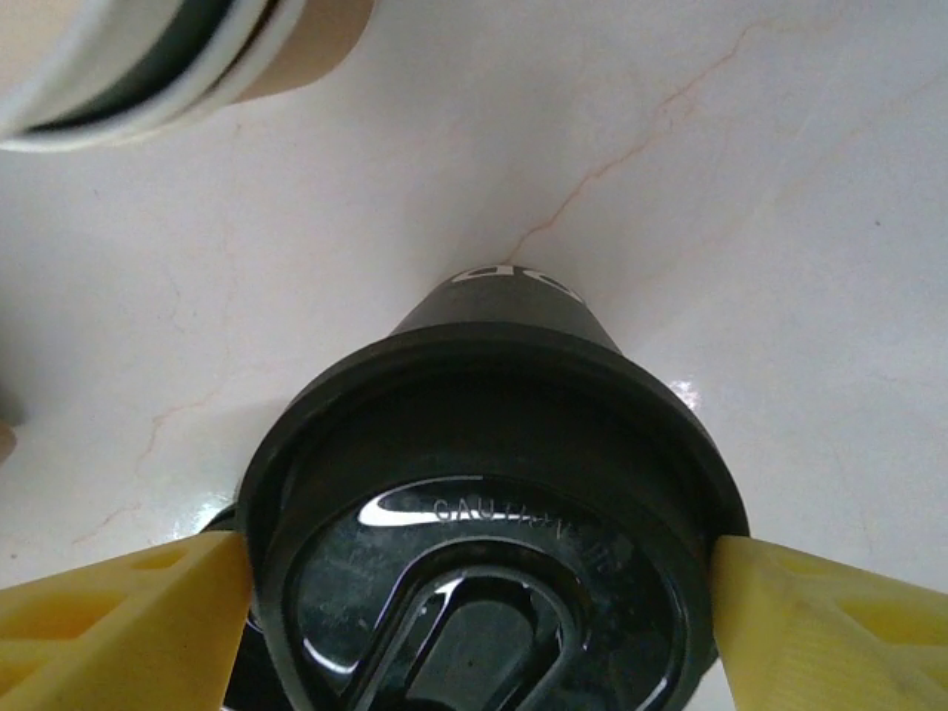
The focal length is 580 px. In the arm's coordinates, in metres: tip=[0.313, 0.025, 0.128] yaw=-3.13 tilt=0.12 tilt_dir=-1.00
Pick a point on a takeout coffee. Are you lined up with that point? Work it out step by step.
Takeout coffee: pixel (489, 445)
Spot straight below the gripper: (479, 563)
Gap right in the picture: about 0.001 m
Gap up in the picture: about 0.029 m
Picture right, in the arm's axes = (cos(yaw), sin(yaw)) = (cos(-3.13), sin(-3.13)) = (-1.000, -0.012)
Picture up, in the arm's axes = (-sin(yaw), cos(yaw)) = (0.012, -1.000)
Move = gap right * picture right + gap up * picture up = 0.001 * (-1.000, -0.012) + 0.029 * (0.012, -1.000) = (-0.001, -0.029) m
Goal = tip + move = (0.313, 0.025) + (-0.001, -0.029) = (0.312, -0.004) m
Length of the move = sqrt((-0.001)^2 + (-0.029)^2) = 0.029 m
Lined up (within 0.02 m)? 0.029 >= 0.02, so no
